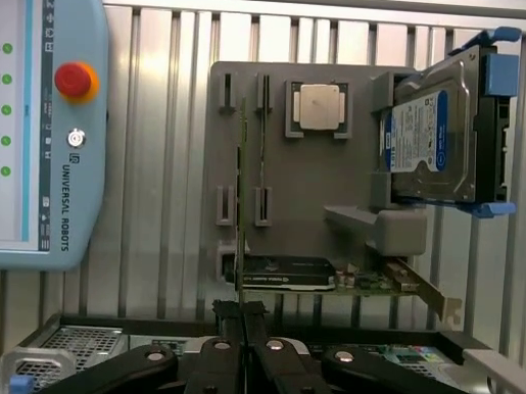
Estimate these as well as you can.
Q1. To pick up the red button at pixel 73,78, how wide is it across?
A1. ~3.0 centimeters

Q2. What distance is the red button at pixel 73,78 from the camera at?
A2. ~34.1 centimeters

